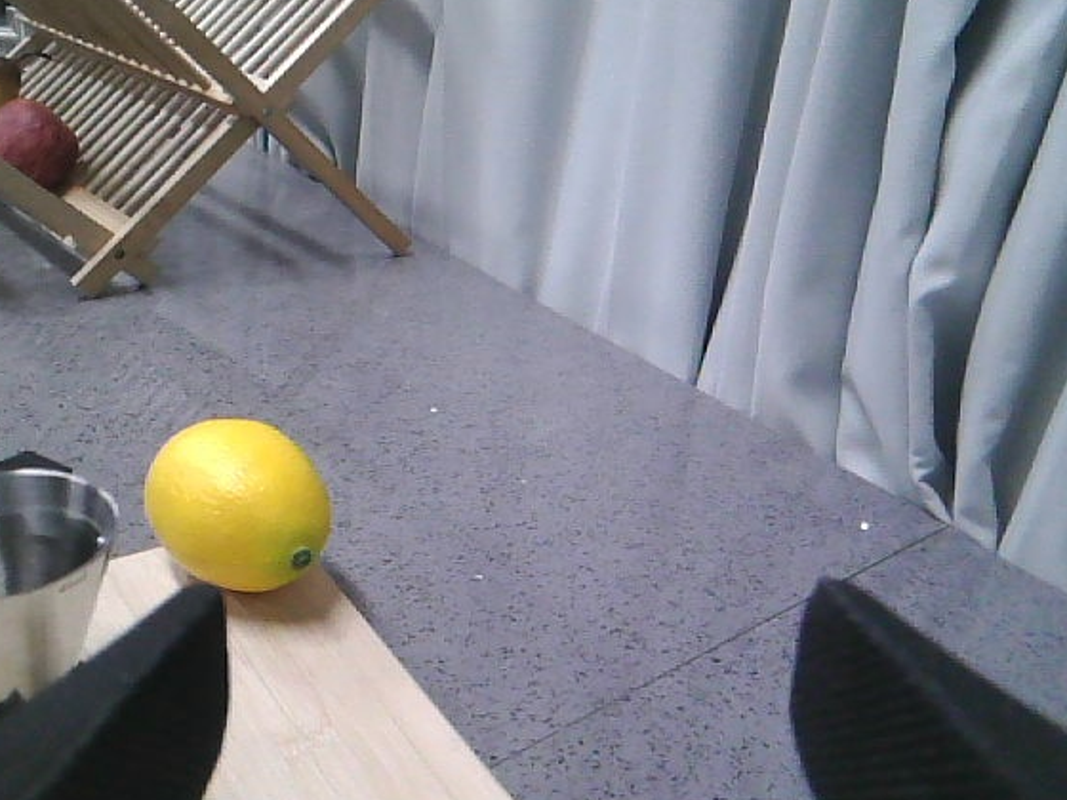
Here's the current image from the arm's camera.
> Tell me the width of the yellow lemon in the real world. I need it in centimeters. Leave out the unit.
7.2
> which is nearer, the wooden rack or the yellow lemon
yellow lemon
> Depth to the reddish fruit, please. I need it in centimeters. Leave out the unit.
74.1
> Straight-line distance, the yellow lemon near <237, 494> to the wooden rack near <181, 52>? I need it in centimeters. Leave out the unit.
48.0
